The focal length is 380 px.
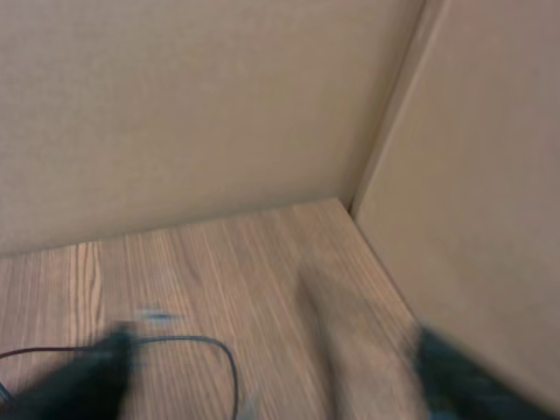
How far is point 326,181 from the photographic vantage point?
641mm

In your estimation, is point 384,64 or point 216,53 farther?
point 384,64

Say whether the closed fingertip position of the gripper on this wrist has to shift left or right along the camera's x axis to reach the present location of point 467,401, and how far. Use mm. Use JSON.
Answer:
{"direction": "right", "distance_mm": 36}

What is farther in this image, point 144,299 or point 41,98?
point 144,299

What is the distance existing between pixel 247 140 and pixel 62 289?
1.011ft

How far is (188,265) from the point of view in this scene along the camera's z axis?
525 mm

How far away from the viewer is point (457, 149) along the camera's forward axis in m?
0.401

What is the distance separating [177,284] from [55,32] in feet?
1.030

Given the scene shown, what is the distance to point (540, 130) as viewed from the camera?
315 mm

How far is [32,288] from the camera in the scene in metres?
0.474

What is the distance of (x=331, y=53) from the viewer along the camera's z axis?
1.566ft

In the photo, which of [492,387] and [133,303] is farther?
[133,303]

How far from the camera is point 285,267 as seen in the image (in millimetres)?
541

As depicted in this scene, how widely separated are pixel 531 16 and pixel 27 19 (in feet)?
1.447

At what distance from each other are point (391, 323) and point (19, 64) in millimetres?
509

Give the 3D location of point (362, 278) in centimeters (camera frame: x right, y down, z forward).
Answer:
(11.8, 9.8, 54.2)

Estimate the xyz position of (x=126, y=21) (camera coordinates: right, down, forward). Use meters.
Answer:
(-0.152, -0.187, 0.373)

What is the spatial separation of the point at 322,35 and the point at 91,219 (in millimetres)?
388

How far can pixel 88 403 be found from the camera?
7.3 centimetres

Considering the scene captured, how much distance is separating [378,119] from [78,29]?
412 mm

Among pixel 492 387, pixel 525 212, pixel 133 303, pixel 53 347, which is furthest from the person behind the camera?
pixel 133 303

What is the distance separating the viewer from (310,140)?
566 millimetres

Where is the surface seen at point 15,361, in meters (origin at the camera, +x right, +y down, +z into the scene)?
(-0.290, 0.166, 0.411)

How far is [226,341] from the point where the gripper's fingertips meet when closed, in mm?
384

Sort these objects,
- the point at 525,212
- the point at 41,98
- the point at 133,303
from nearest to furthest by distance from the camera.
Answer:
the point at 525,212
the point at 41,98
the point at 133,303

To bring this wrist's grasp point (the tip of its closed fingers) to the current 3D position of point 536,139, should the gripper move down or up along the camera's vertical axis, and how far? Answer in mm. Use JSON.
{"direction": "up", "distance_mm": 94}

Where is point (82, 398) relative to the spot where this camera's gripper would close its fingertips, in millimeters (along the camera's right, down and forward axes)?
(-36, 1, -25)
